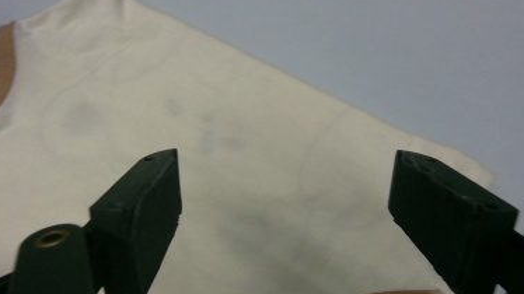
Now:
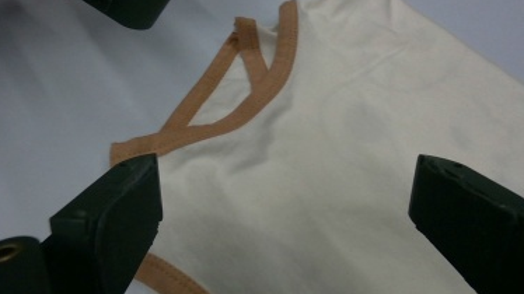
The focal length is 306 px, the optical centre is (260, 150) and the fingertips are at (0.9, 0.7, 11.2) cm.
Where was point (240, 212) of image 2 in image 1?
out of view
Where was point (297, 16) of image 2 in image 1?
[13, 37]
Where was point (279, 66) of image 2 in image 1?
out of view
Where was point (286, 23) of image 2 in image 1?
[0, 46]
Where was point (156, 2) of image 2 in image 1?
out of view
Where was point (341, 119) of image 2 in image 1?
[59, 122]
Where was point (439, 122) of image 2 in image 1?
[155, 99]
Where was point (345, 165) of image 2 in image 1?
[57, 163]
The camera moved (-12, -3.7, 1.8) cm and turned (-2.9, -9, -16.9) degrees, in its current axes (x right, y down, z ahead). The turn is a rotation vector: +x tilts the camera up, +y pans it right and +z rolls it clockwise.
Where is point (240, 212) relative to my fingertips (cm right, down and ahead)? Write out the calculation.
In image 1: out of view, so can't triangulate
Estimated depth ≈ 14.3 cm
Right of the camera = (x - centre x) * depth / focal length = (240 - 260) * 14.3 / 306 = -0.9 cm
Down from the camera = (y - centre y) * depth / focal length = (212 - 150) * 14.3 / 306 = 2.9 cm
Offset = (right, down, depth) - fingertips = (-0.9, 2.9, 14.3) - (0.9, 0.7, 11.2) = (-1.8, 2.2, 3.1) cm
Would the fingertips close on that exact spot? no
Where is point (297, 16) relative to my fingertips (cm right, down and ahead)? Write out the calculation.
In image 1: (13, 37)
Lens distortion: small
Corrected for the turn = (13, 37) rotated by (2.9, 9, 16.9) degrees = (119, -25)
Disparity in x = 119 - 297 = -178 px
Pixels from centre = 119 - 260 = -141 px
Depth = (focal length * move right - pixels from centre * move ahead) / disparity = (306 * (-12) - (-141) * 1.8) / (-178) = (-3672 - (-253.8)) / (-178) = -3418.2 / (-178) = 19.2 cm
Right of the camera = (x - centre x) * depth / focal length = (297 - 260) * 19.2 / 306 = 2.3 cm
Down from the camera = (y - centre y) * depth / focal length = (16 - 150) * 19.2 / 306 = -8.4 cm
Offset = (right, down, depth) - fingertips = (2.3, -8.4, 19.2) - (0.9, 0.7, 11.2) = (1.4, -9.1, 8.0) cm
Would the fingertips close on that exact spot? no
